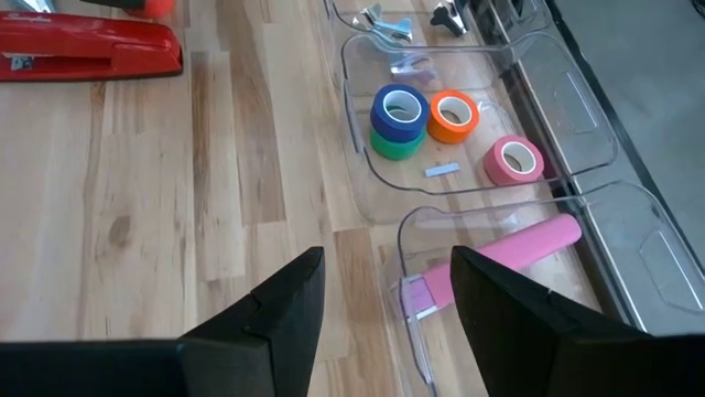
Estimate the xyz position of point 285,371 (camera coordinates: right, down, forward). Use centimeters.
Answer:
(-1.3, 3.2, 6.7)

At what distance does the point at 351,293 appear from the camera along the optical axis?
34.7 cm

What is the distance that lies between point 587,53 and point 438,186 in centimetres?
204.6

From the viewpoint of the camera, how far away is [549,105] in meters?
0.44

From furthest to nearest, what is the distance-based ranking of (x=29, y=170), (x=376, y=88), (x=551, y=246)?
(x=376, y=88) > (x=29, y=170) > (x=551, y=246)

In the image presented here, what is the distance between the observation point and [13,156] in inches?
13.50

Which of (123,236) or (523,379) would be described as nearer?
(523,379)

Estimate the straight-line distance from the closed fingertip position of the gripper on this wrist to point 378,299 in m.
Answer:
0.25

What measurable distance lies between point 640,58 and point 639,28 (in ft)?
0.93

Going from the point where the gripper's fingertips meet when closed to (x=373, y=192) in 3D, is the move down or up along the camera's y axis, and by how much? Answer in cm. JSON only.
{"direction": "up", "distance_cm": 2.6}

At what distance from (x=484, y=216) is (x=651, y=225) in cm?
15.0

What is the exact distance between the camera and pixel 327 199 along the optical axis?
15.10 inches

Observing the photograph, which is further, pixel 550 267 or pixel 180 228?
pixel 550 267

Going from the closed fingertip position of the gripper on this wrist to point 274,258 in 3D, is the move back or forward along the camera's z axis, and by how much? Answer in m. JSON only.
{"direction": "forward", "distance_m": 0.238}

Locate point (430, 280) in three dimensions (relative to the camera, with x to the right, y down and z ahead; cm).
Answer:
(6.2, 7.0, 30.7)

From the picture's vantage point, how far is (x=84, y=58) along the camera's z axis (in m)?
0.38

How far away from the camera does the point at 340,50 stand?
1.503 feet

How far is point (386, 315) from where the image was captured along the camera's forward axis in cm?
34.3

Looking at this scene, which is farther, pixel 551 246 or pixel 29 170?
pixel 29 170

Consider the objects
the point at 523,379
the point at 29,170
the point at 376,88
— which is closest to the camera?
the point at 523,379

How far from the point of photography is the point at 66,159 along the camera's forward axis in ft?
1.15

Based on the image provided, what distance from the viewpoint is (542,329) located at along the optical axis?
0.206ft

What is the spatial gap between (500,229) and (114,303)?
38.8cm

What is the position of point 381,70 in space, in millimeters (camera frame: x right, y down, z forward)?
(32, -170, 472)

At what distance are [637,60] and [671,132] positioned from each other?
48.7 centimetres

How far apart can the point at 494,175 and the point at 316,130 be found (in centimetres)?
21.3

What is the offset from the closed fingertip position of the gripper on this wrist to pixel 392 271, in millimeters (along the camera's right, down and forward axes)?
(25, 55, 254)
